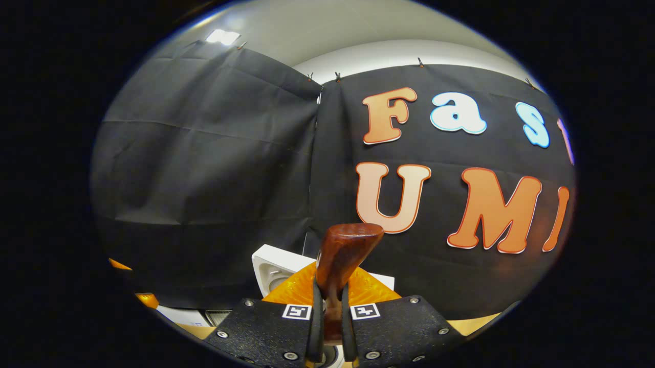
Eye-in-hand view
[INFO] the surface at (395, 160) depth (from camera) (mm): 625
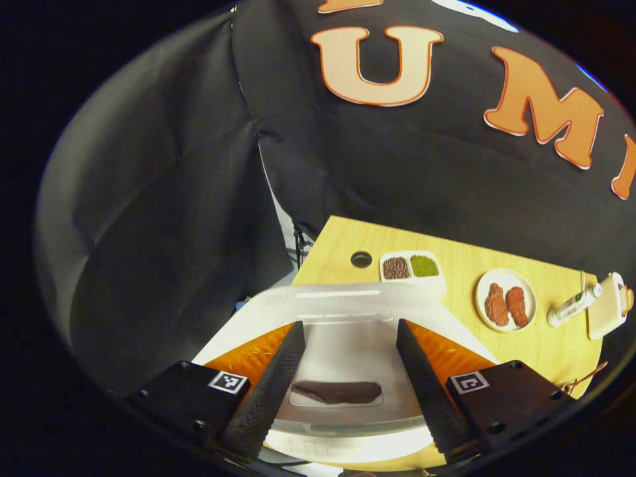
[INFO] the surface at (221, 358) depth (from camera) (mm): 92
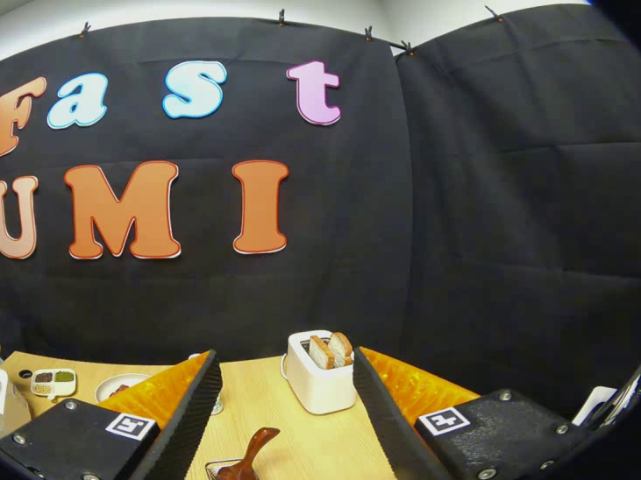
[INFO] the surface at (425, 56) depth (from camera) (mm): 852
